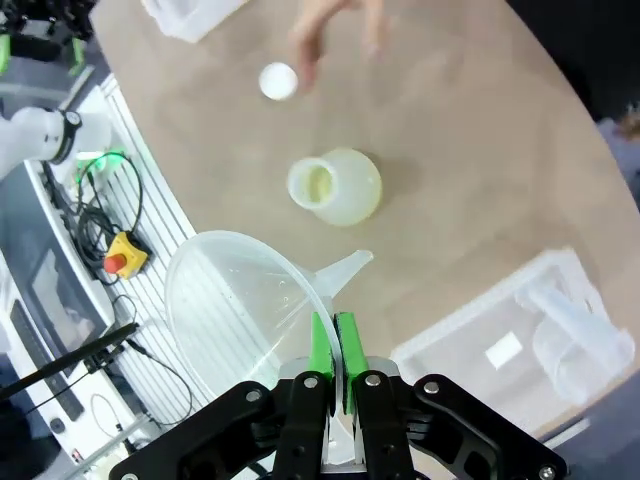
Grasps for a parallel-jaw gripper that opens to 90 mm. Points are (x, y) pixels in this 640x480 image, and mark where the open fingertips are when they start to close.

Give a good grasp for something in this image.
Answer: [[320, 222], [326, 148]]

